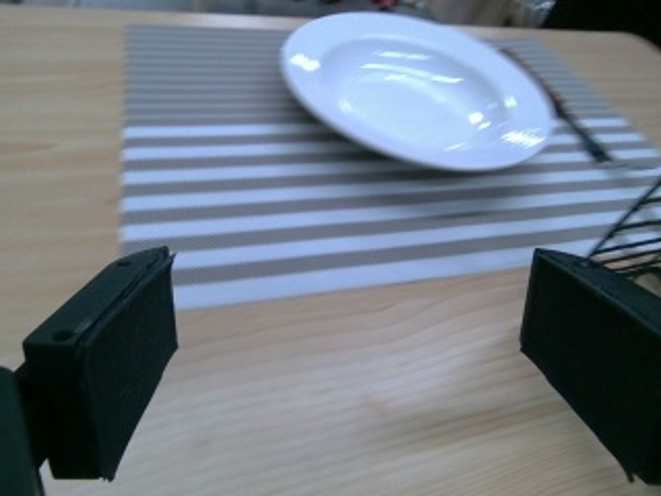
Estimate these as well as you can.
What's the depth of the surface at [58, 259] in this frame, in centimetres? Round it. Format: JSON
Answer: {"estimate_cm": 23}
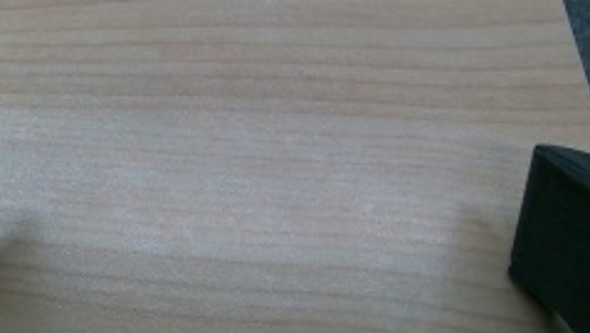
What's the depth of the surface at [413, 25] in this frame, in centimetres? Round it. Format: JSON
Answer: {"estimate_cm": 12}
